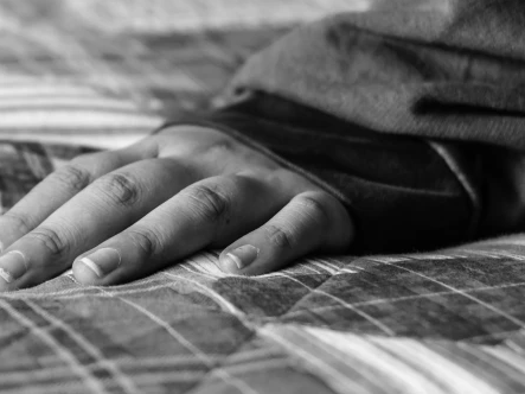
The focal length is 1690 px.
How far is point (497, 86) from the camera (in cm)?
55.8
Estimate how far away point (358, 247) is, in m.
0.541
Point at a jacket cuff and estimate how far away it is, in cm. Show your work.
Pixel: (358, 171)
Edges: (175, 116), (474, 228)
Size in the image = sqrt((474 - 175)^2 + (228 - 116)^2) = 319 px
Physical size: about 10.5 cm
Depth = focal length * physical size / size in the image = 1690 * 10.5 / 319 = 55.6 cm
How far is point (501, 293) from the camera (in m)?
0.472
